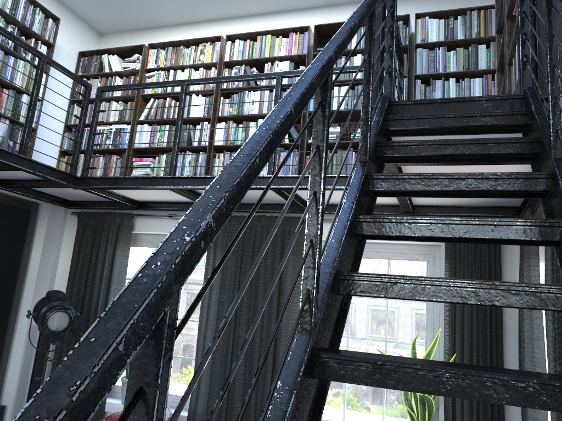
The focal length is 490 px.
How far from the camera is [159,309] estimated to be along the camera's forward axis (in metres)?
0.46

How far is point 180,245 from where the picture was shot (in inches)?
19.8

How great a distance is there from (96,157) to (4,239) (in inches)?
55.5

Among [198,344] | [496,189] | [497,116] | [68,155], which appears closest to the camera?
[496,189]

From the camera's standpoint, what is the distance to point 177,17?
5237 mm

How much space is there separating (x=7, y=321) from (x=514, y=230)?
15.9 feet

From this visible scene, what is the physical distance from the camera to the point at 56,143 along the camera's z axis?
5.09m

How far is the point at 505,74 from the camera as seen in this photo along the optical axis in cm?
274

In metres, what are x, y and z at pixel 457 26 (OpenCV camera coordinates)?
(1.48, -1.38, 4.06)

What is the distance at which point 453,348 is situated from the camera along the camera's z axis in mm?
3665

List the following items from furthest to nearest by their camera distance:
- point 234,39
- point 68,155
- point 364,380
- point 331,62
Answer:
1. point 68,155
2. point 234,39
3. point 331,62
4. point 364,380

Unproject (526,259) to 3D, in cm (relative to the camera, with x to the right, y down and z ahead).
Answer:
(161, 45, 318)

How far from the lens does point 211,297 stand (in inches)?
170

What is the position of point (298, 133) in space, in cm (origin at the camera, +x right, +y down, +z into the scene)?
(16, -52, 440)

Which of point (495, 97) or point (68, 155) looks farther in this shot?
point (68, 155)

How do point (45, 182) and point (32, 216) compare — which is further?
point (32, 216)

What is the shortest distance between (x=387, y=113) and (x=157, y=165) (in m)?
3.07

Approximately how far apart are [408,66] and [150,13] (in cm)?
284

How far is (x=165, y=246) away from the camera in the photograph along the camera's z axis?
506 mm

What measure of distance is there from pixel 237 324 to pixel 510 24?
3083 millimetres

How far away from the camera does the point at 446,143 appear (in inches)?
67.5

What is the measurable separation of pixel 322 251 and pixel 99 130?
446 cm
